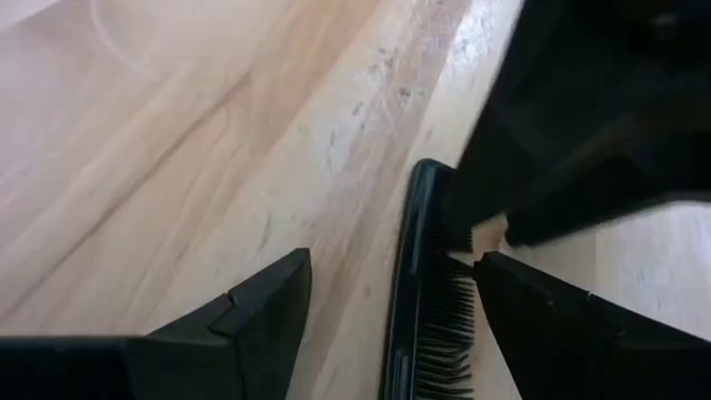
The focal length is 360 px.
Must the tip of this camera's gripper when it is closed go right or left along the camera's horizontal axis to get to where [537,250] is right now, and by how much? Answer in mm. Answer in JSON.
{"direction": "right", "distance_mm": 54}

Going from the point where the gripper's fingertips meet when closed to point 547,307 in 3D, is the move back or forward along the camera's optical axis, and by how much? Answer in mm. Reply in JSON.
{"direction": "back", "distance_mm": 38}

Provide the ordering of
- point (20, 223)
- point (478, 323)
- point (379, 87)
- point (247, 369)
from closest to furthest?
point (247, 369) < point (20, 223) < point (478, 323) < point (379, 87)

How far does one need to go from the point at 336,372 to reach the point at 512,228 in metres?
0.078

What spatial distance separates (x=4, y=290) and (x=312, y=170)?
78mm

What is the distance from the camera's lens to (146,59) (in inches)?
4.35

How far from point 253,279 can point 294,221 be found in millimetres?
27

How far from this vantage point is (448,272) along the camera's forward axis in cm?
11.1

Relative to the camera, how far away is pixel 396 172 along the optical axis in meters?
0.122

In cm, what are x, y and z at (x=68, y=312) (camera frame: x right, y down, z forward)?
(-6.6, 2.5, 8.1)

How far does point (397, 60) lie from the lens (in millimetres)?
145

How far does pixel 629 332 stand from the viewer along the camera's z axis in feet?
0.192

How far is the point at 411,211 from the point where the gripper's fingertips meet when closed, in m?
0.017

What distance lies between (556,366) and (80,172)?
0.394ft

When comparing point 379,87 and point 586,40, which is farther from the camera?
point 379,87

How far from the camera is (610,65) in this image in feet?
0.229

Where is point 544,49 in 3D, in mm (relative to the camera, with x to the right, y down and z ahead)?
(39, -32, 74)

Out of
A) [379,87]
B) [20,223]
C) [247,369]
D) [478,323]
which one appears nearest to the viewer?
[247,369]

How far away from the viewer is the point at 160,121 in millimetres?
104

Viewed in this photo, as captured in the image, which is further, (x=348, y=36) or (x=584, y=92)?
(x=348, y=36)

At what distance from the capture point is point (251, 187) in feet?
0.346

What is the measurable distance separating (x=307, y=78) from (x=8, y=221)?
91mm

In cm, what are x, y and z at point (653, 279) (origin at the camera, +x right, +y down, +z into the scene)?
(12.3, 3.2, 14.8)

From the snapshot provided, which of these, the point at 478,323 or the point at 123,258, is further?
the point at 478,323

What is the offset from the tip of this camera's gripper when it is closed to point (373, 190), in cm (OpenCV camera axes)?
(-0.6, -2.2, 0.7)

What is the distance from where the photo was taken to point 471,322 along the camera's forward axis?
108mm

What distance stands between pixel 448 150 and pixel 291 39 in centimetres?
7.2
